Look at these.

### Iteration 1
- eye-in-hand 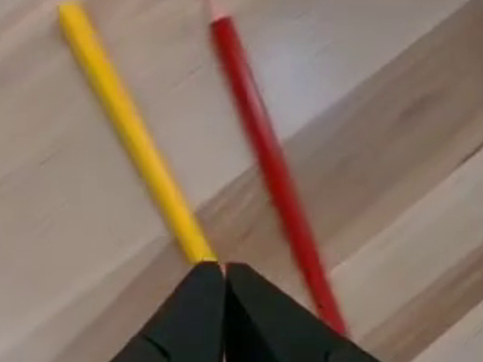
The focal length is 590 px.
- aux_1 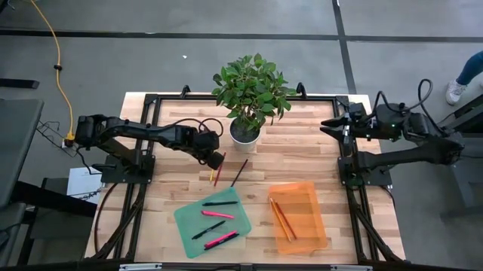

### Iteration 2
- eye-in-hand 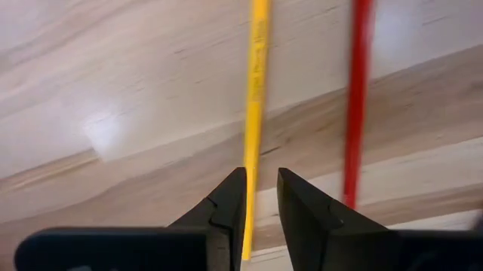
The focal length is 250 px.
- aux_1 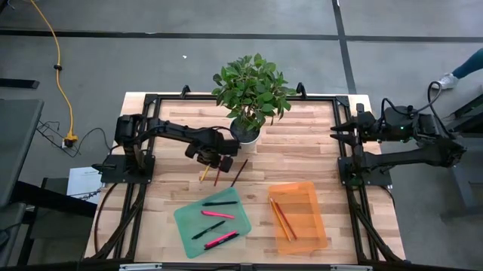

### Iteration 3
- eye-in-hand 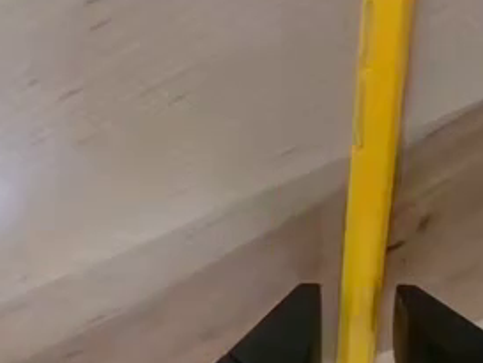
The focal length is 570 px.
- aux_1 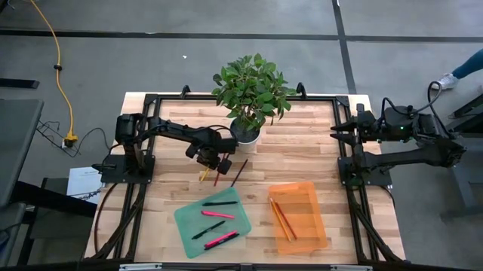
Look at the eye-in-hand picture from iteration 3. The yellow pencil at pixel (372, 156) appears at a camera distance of 0.097 metres.
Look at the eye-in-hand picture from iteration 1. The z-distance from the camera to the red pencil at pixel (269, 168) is 0.188 metres.
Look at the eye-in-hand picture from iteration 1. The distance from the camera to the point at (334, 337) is 0.077 metres.
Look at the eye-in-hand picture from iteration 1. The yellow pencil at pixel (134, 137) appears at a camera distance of 0.175 metres.
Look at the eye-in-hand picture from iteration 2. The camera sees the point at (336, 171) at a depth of 0.131 metres.
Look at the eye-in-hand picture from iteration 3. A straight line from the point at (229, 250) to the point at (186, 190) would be 0.014 metres long.
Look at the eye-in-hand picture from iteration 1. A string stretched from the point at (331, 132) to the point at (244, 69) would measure 0.035 metres.
